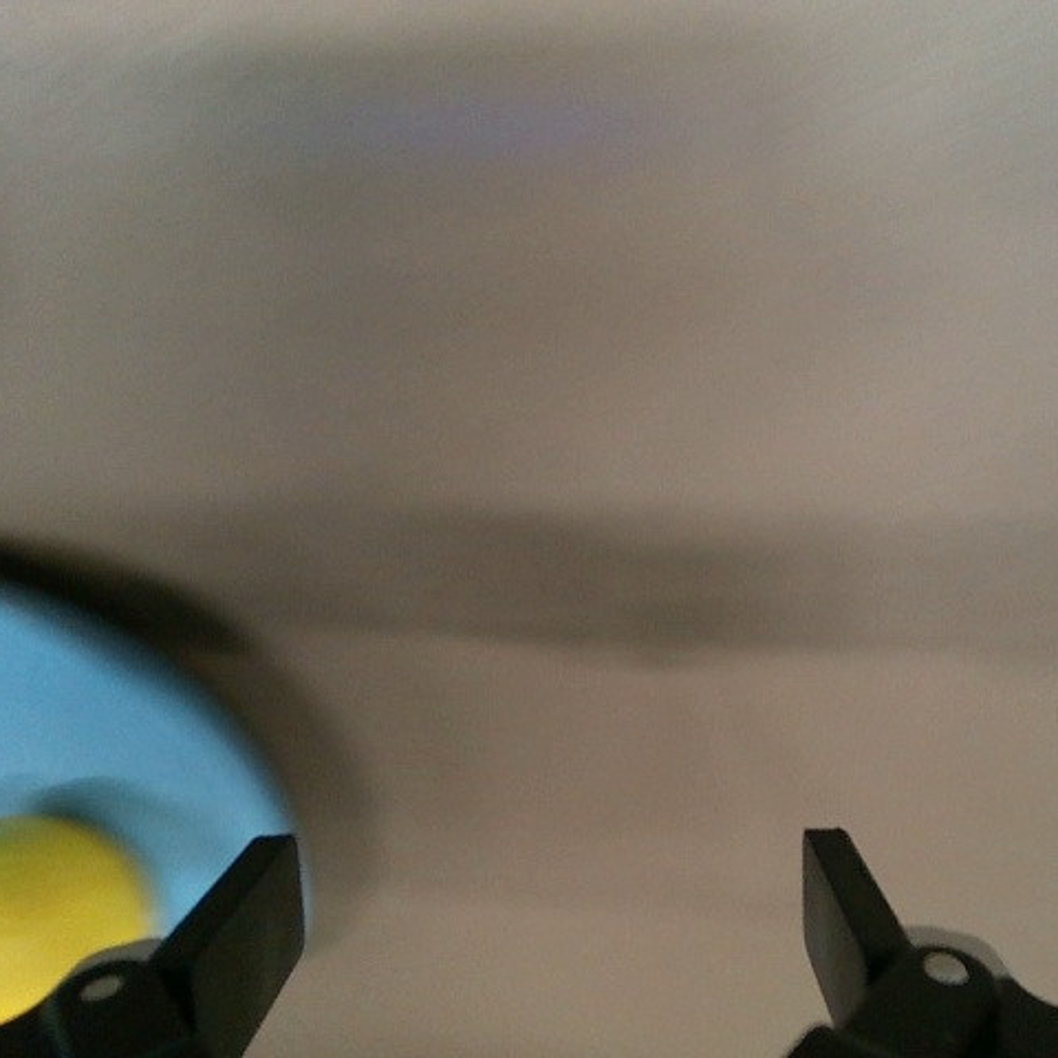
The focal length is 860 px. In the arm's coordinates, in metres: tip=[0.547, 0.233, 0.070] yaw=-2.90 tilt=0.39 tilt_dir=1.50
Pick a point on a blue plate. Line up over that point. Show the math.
Blue plate: pixel (34, 686)
Spot straight below the gripper: (604, 617)
Gap right in the image ≈ -0.176 m
Gap up in the image ≈ -0.034 m
Image right, in the arm's axes = (cos(yaw), sin(yaw)) = (cos(-2.90), sin(-2.90)) = (-0.971, -0.239)
Image up, in the arm's axes = (-sin(yaw), cos(yaw)) = (0.239, -0.971)
Move = gap right · image right + gap up · image up = -0.176 · (-0.971, -0.239) + (-0.034) · (0.239, -0.971) = (0.163, 0.075) m
Goal = tip + move = (0.547, 0.233) + (0.163, 0.075) = (0.710, 0.308) m
Length of the move = √(0.163² + 0.075²) = 0.179 m
Lined up before moving (within 0.02 m)? 0.179 ≥ 0.02, so no
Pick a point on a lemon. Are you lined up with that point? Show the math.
Lemon: pixel (9, 911)
Spot straight below the gripper: (604, 617)
Gap right in the image ≈ -0.175 m
Gap up in the image ≈ -0.089 m
Image right, in the arm's axes = (cos(yaw), sin(yaw)) = (cos(-2.90), sin(-2.90)) = (-0.971, -0.239)
Image up, in the arm's axes = (-sin(yaw), cos(yaw)) = (0.239, -0.971)
Move = gap right · image right + gap up · image up = -0.175 · (-0.971, -0.239) + (-0.089) · (0.239, -0.971) = (0.149, 0.128) m
Goal = tip + move = (0.547, 0.233) + (0.149, 0.128) = (0.696, 0.361) m
Length of the move = √(0.149² + 0.128²) = 0.196 m
Lined up (within 0.02 m)? 0.196 ≥ 0.02, so no
